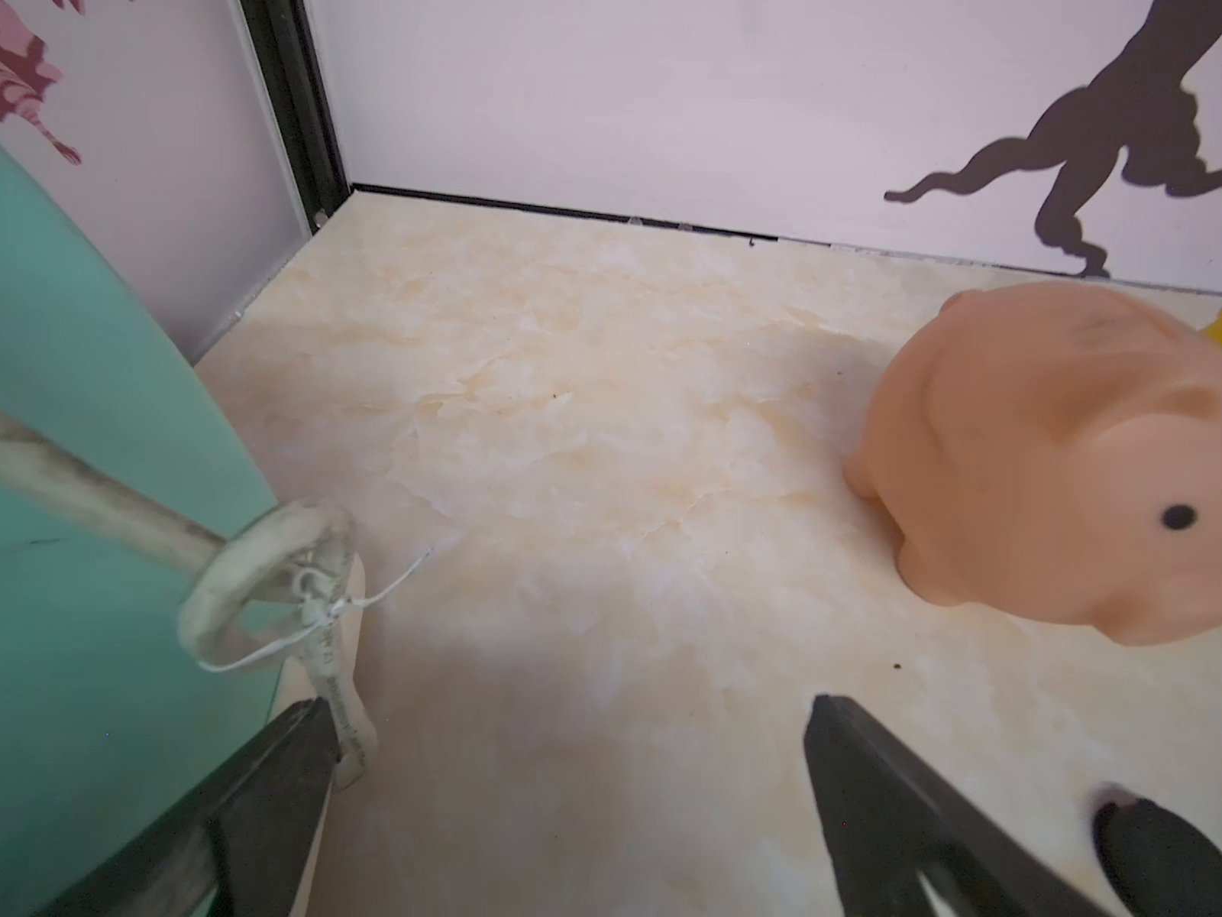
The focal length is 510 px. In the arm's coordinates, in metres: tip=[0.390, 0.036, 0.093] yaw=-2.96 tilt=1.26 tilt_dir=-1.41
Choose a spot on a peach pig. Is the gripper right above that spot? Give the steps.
Peach pig: at (1065, 468)
Where the gripper would land: (550, 828)
Offset right in the picture ≈ 0.142 m
Offset up in the picture ≈ 0.064 m
Picture right, in the arm's axes = (cos(yaw), sin(yaw)) = (cos(-2.96), sin(-2.96)) = (-0.984, -0.181)
Picture up, in the arm's axes = (-sin(yaw), cos(yaw)) = (0.181, -0.984)
Move = offset right × picture right + offset up × picture up = 0.142 × (-0.984, -0.181) + 0.064 × (0.181, -0.984) = (-0.128, -0.089) m
Target = tip + move = (0.390, 0.036) + (-0.128, -0.089) = (0.262, -0.053) m
Length of the move = √((-0.128)² + (-0.089)²) = 0.156 m
Lined up (within 0.02 m)? 0.156 ≥ 0.02, so no
